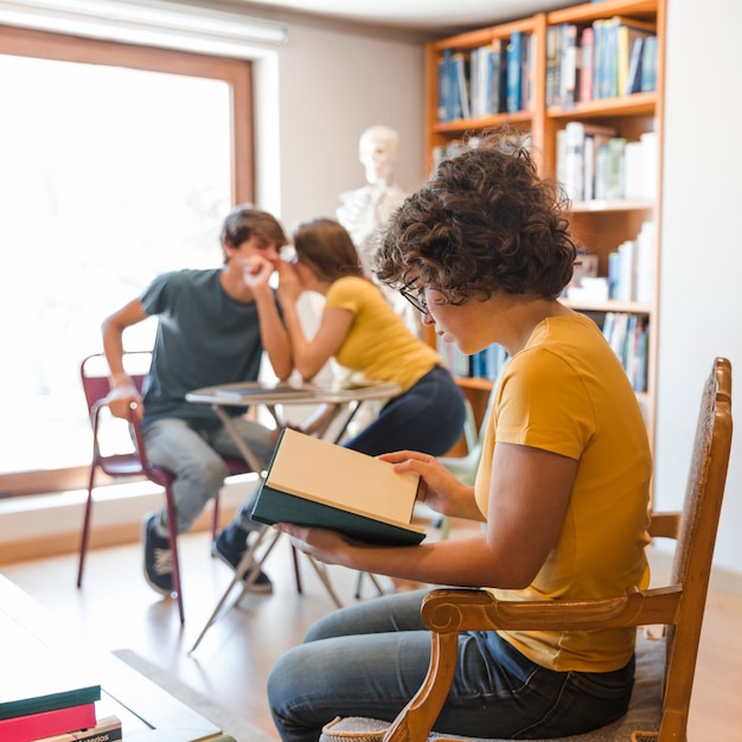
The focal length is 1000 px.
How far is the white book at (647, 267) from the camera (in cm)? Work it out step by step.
Opposite edges: (647, 221), (645, 304)
Real span ≈ 32.8 cm
Apparent span = √((647 - 645)² + (304 - 221)²) = 83 px
Distance = focal length × real span / apparent span = 1000 × 32.8 / 83 = 395.2 cm
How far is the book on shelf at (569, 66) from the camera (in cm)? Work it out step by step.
Opposite edges: (569, 24), (567, 107)
Real span ≈ 34.8 cm
Apparent span = √((569 - 567)² + (107 - 24)²) = 83 px
Distance = focal length × real span / apparent span = 1000 × 34.8 / 83 = 419.3 cm
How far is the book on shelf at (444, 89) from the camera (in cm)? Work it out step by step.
Opposite edges: (445, 51), (445, 121)
Real span ≈ 33.7 cm
Apparent span = 121 - 51 = 70 px
Distance = focal length × real span / apparent span = 1000 × 33.7 / 70 = 481.4 cm
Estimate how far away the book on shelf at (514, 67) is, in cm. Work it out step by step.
Opposite edges: (515, 32), (513, 112)
Real span ≈ 35.7 cm
Apparent span = √((515 - 513)² + (112 - 32)²) = 80 px
Distance = focal length × real span / apparent span = 1000 × 35.7 / 80 = 446.2 cm
